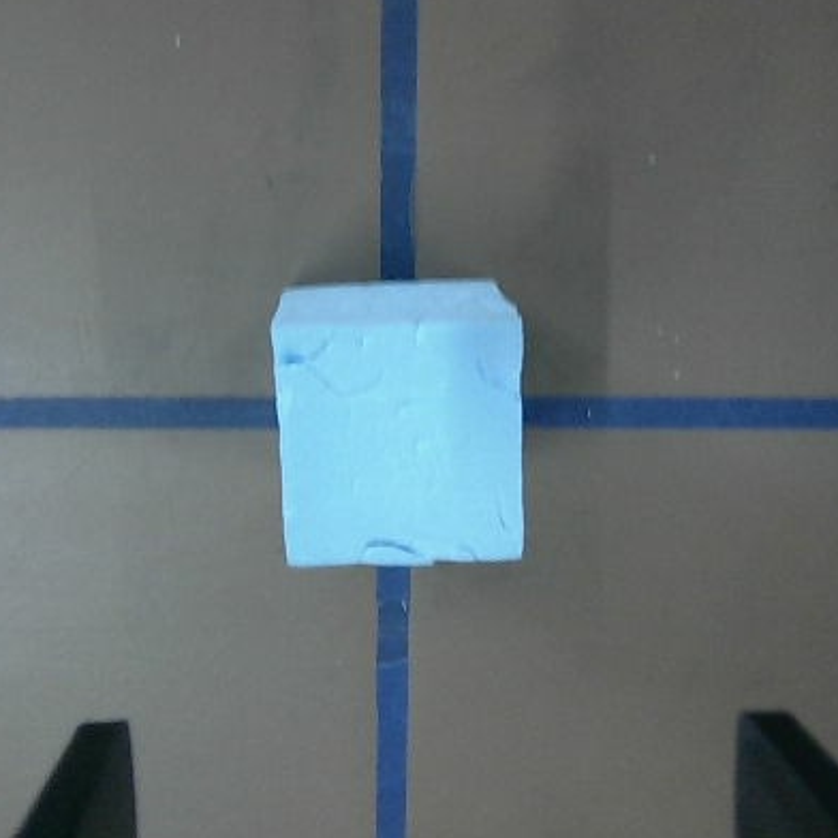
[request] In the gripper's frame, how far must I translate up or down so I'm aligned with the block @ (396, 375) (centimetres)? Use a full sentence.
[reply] The gripper's vertical error to the block @ (396, 375), expressed in its own frame, is 5cm up.
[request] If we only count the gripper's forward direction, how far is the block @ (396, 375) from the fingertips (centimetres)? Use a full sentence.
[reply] The along-axis distance from the fingertips to the block @ (396, 375) works out to 8cm.
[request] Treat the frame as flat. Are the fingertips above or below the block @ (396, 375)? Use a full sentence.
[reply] In the frame, the fingertips are below the block @ (396, 375).
